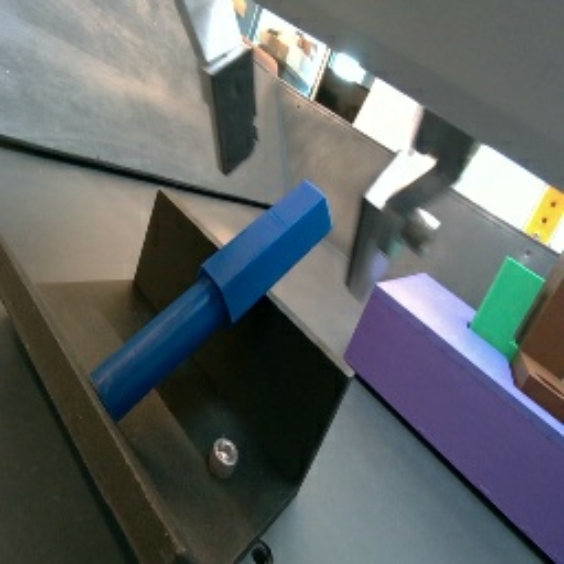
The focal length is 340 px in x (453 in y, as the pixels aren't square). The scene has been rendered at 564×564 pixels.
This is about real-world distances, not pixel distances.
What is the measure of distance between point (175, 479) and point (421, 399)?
175 mm

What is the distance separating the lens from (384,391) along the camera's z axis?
24.1 centimetres

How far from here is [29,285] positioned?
95mm

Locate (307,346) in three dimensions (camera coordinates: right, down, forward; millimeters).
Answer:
(12, 19, 133)

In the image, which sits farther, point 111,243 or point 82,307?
point 111,243

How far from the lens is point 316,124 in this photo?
2.003ft

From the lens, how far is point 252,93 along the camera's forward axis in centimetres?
15.7

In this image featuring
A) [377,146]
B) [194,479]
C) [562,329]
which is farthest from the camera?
[377,146]

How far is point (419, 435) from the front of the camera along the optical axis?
23.8cm

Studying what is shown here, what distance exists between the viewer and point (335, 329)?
1.014 ft

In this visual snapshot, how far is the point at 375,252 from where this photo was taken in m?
0.113

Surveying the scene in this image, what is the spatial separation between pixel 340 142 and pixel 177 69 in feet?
0.950

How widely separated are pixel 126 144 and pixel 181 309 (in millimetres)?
262

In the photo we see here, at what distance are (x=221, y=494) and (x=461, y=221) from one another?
19.51 inches

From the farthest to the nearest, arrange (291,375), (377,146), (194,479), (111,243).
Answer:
1. (377,146)
2. (111,243)
3. (291,375)
4. (194,479)

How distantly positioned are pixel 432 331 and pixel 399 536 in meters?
0.104

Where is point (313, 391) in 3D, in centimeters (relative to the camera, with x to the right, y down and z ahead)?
(1.5, 3.2, 13.2)

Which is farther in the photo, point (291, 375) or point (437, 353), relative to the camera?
point (437, 353)

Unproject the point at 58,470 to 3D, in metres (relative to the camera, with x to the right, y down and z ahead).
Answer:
(-0.066, 0.043, 0.103)

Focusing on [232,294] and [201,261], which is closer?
[232,294]

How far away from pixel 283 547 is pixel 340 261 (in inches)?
16.76

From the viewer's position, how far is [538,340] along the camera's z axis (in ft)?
0.867

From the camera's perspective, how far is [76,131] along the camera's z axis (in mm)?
287
